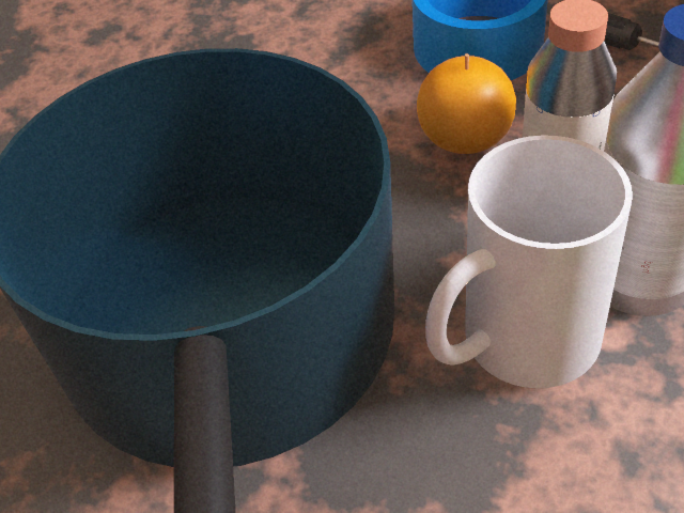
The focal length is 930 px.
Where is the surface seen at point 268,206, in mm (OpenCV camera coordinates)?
(-46, -31, 587)

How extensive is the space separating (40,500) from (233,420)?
11.5 centimetres

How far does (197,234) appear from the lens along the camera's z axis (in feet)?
1.891

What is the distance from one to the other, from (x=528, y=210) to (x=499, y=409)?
0.346 ft

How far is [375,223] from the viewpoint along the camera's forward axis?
0.420 metres

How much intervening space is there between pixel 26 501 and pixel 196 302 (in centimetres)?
14.1

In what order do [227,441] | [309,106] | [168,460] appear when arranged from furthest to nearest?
[309,106] → [168,460] → [227,441]

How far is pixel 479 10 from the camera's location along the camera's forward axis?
706 millimetres

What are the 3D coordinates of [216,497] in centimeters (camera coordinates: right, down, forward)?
(-4.3, 8.3, 32.0)

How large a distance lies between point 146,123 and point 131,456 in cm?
19.0

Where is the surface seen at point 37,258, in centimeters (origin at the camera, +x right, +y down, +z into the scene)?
(-16.6, 0.1, 50.6)

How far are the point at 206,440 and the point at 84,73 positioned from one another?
0.444 m

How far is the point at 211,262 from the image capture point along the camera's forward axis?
0.560 metres

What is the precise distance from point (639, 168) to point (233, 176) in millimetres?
253

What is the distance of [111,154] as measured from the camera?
0.539 m

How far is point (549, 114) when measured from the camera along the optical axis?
0.519 metres

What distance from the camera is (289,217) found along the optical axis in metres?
0.579

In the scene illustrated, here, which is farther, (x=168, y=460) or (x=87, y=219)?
(x=87, y=219)

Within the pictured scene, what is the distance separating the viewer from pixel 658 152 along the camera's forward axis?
426 mm

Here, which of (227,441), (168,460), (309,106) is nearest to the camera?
(227,441)

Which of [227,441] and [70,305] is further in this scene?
[70,305]

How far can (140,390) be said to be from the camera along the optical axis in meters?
0.417
